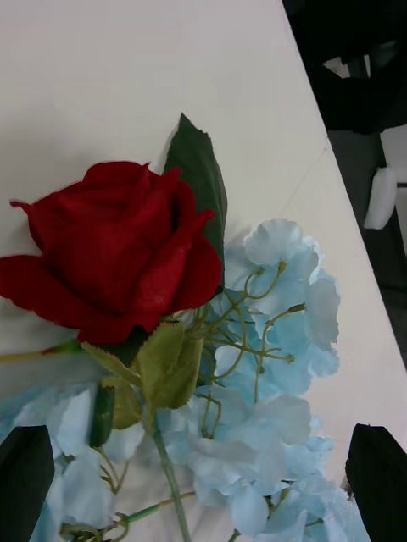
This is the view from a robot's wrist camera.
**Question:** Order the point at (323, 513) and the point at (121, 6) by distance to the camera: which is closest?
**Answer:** the point at (121, 6)

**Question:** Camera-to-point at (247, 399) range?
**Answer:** about 19.6 cm

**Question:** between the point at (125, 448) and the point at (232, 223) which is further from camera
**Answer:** the point at (232, 223)

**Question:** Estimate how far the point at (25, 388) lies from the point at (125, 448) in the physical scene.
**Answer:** about 6.0 cm

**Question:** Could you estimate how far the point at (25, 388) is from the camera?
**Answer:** about 16.7 cm

